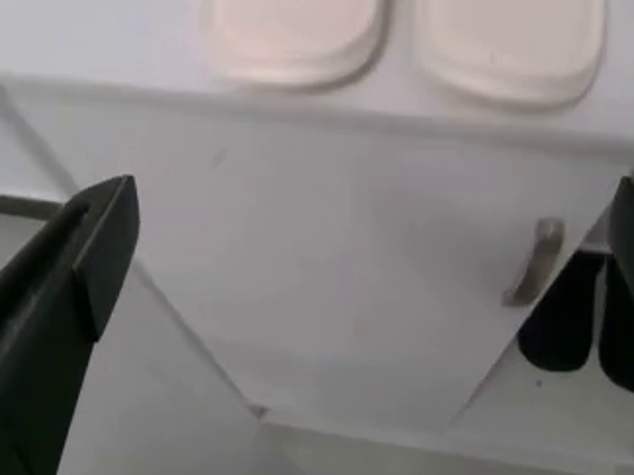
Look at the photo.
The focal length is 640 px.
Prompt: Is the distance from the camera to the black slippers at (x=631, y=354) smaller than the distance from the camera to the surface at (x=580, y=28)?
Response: no

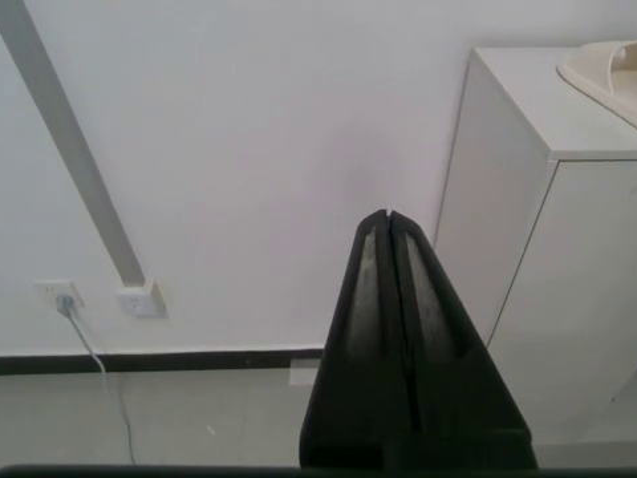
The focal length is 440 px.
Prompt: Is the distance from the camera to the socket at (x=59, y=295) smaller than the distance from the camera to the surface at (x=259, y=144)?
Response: no

